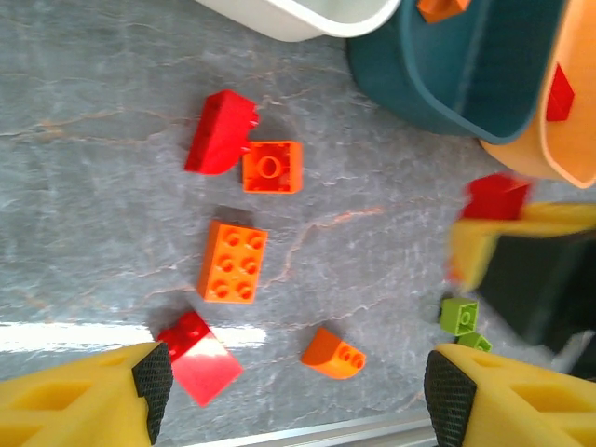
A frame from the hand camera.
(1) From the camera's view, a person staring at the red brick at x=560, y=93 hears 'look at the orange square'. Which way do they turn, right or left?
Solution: left
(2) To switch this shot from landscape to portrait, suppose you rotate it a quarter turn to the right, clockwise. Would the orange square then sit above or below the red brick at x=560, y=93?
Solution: above
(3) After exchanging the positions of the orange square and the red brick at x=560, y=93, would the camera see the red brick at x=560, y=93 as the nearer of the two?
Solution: yes
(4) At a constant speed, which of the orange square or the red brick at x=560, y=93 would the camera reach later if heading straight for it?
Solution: the red brick
